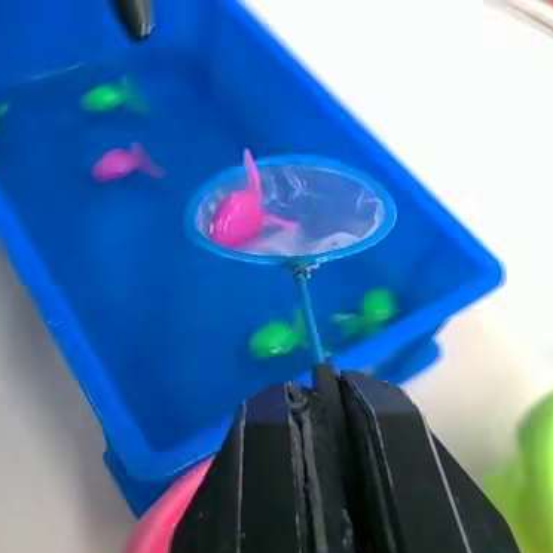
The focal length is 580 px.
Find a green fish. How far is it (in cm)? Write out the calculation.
Position in the image: (106, 97)
Edges: (85, 94), (142, 96)
Size in pixels = sqrt((142 - 85)**2 + (96 - 94)**2) = 57 px
Real size ~ 3.5 cm
Distance from the camera = focal length * real size / size in pixels = 580 * 3.5 / 57 = 35.6 cm
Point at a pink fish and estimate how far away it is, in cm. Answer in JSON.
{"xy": [238, 219], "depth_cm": 21.6}
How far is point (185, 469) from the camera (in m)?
0.20
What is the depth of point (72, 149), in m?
0.34
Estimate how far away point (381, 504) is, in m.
0.06
